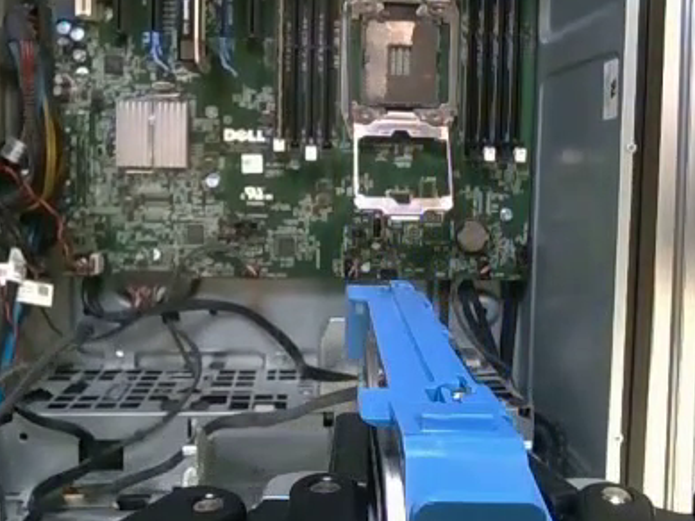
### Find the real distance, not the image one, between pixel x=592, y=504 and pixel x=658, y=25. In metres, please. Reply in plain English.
Approximately 0.285 meters.

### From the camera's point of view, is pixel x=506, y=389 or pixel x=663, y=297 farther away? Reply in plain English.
It's pixel x=663, y=297.

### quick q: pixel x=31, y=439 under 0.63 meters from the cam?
Yes.

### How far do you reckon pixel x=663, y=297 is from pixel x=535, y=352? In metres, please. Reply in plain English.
Straight line: 0.126 meters.

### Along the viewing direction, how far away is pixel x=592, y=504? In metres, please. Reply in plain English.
0.106 meters.

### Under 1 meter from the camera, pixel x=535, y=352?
Yes.

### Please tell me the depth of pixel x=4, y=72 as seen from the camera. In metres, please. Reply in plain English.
I'd estimate 0.421 meters.

